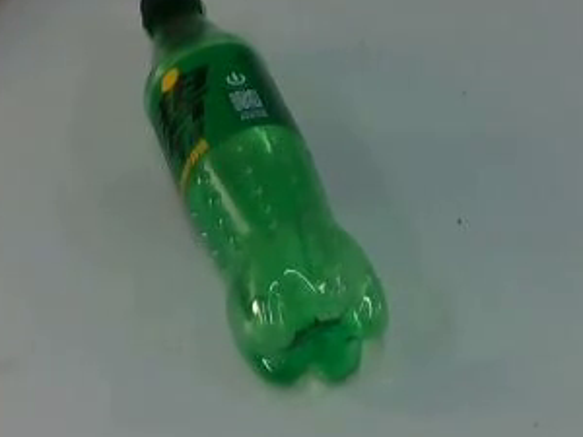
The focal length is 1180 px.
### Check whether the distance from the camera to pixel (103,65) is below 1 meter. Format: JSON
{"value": true}

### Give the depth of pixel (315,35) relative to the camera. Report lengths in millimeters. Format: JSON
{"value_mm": 624}

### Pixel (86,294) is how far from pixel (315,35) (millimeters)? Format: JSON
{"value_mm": 198}

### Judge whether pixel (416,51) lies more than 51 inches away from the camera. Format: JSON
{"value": false}

